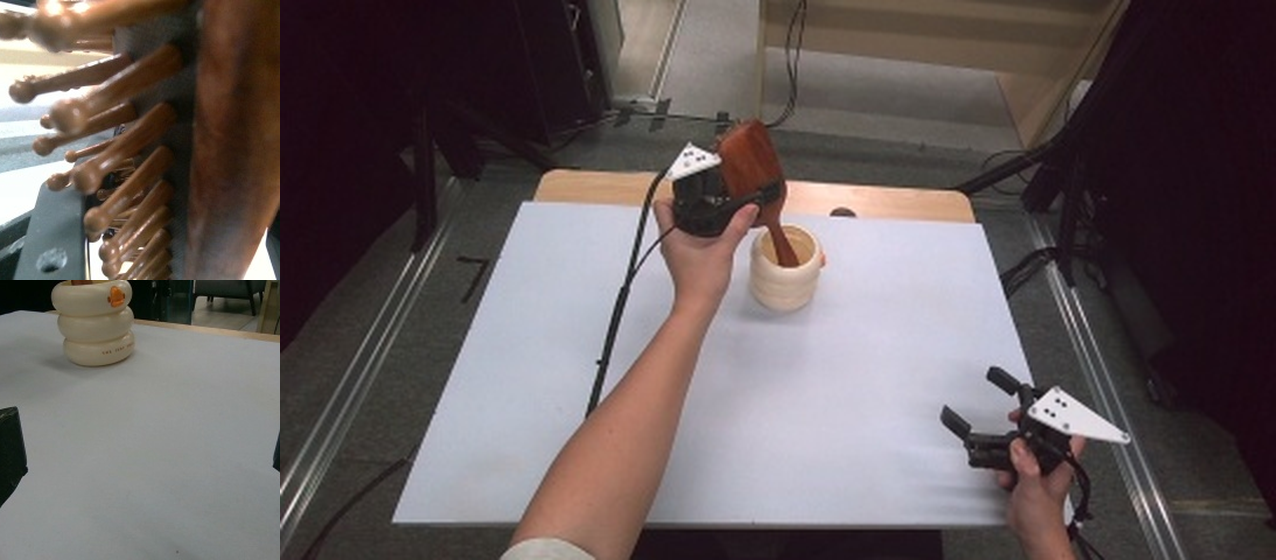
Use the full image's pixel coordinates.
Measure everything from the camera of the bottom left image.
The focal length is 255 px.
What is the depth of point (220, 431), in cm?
21.6
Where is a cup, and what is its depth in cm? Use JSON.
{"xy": [93, 324], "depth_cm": 30.8}
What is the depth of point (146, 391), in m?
0.28
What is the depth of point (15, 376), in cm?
34.1
